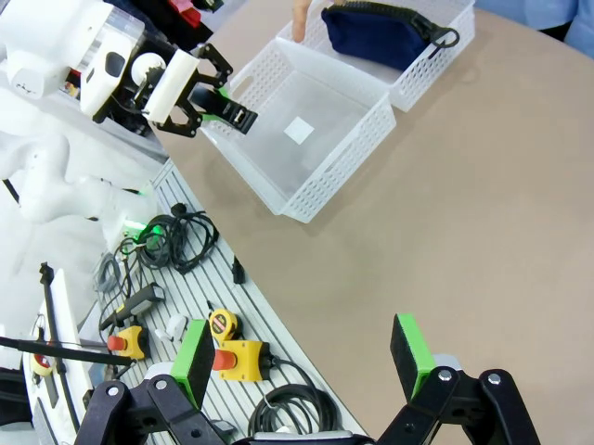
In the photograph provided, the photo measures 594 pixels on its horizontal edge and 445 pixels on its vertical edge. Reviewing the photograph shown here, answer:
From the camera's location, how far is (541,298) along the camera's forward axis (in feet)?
0.951

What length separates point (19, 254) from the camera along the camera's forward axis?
4.859ft

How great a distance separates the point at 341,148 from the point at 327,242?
12.8cm

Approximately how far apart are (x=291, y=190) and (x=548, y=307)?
1.259 ft

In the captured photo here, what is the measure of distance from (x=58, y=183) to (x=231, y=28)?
0.606m

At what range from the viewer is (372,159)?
1.488 ft

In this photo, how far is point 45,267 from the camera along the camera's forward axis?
3.278 feet

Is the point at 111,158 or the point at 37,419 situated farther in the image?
the point at 111,158

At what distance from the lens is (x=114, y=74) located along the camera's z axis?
0.958 feet

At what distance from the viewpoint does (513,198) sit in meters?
0.337

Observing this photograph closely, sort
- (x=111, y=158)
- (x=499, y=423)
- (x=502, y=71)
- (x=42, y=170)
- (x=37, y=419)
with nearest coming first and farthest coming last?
(x=499, y=423) < (x=502, y=71) < (x=42, y=170) < (x=37, y=419) < (x=111, y=158)

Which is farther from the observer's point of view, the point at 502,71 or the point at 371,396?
the point at 502,71

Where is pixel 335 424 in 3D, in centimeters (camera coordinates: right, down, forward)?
(6.3, 31.7, 48.1)

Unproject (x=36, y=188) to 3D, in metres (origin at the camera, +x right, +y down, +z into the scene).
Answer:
(-0.599, -0.092, 0.609)

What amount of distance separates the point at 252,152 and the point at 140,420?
21.13 inches

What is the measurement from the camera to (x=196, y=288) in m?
0.749

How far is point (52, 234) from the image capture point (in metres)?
1.637

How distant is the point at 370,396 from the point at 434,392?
1.043 ft

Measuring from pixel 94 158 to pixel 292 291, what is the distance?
1.805m

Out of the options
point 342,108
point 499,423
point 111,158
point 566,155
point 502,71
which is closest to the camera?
point 499,423

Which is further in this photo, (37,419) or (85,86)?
(37,419)

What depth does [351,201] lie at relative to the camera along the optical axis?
1.482 feet

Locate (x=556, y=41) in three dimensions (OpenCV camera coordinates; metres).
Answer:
(0.394, -0.285, 0.341)
